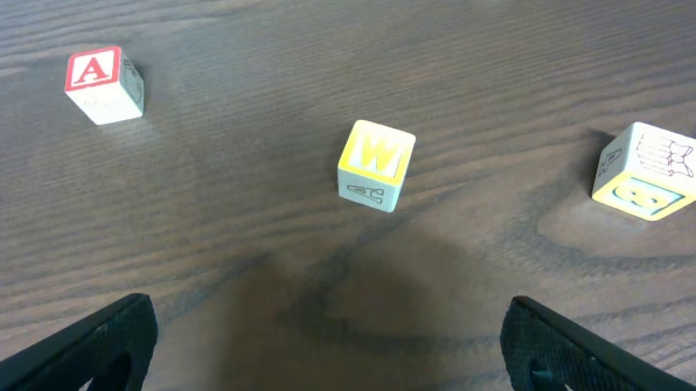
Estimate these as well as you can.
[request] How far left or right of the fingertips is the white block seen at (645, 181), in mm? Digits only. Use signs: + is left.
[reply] -142
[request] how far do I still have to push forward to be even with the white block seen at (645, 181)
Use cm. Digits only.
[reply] 7.9
